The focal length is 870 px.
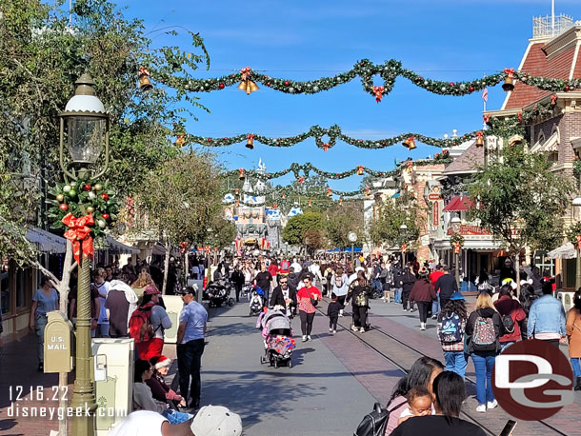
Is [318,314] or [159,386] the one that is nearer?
[159,386]

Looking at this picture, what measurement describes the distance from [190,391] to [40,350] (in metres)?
3.97

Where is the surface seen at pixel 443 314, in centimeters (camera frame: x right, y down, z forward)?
(213, 135, 1218)

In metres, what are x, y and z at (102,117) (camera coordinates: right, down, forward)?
(-1.88, -1.00, 8.70)

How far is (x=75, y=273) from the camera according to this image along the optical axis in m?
22.4

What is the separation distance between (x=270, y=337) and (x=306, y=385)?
223 centimetres

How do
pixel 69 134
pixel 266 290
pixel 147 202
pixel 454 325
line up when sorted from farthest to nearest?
pixel 266 290 → pixel 147 202 → pixel 454 325 → pixel 69 134

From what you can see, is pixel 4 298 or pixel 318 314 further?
pixel 318 314

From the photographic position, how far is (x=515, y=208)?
32.0 metres

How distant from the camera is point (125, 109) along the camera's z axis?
15.9m

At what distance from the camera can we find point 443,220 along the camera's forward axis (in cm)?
6297

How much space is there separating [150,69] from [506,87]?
738cm

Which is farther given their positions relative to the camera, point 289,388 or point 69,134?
point 289,388

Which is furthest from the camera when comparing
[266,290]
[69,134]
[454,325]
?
[266,290]

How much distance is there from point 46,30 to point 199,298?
13.9m

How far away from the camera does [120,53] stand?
15.3 meters

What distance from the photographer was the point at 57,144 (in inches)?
560

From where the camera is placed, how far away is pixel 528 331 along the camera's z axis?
13812mm

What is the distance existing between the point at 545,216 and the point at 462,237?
12219 millimetres

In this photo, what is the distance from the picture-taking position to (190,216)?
31.8 meters

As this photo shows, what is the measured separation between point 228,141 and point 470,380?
39.7 feet

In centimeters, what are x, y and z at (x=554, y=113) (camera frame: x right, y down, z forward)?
(1207, -476, 3981)

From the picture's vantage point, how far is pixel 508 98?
47.8 metres
